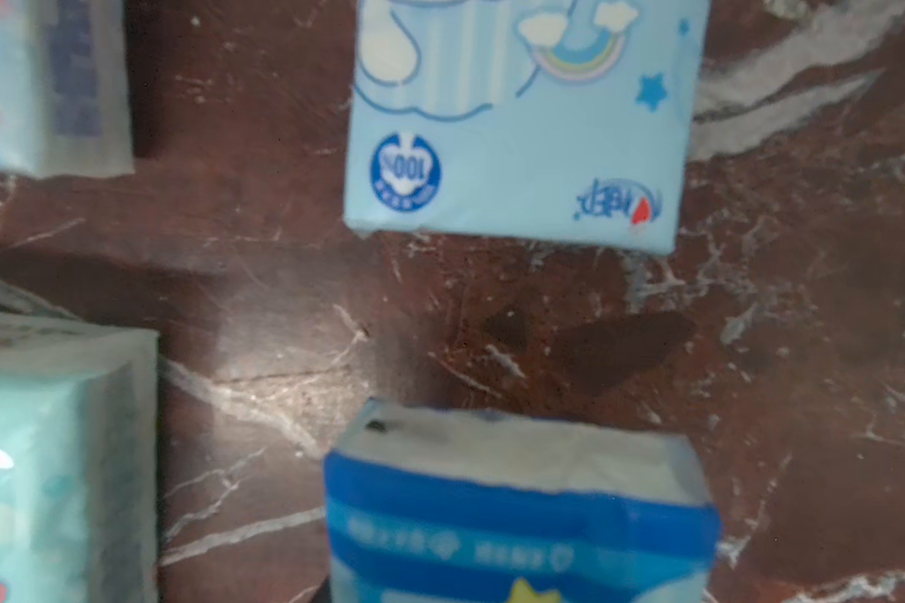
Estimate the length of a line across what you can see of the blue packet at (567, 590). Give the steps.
Real span ≈ 4.6 cm
Edges: (331, 590), (702, 590)
Apparent span = 702 - 331 = 371 px
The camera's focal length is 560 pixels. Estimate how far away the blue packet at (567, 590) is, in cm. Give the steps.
Distance from the camera = focal length * real span / apparent span = 560 * 4.6 / 371 = 6.9 cm
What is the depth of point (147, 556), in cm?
11.9
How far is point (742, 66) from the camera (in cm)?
10.8
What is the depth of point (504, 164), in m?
0.08
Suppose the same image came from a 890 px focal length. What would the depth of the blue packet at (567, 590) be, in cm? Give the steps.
Distance from the camera = focal length * real span / apparent span = 890 * 4.6 / 371 = 11.0 cm
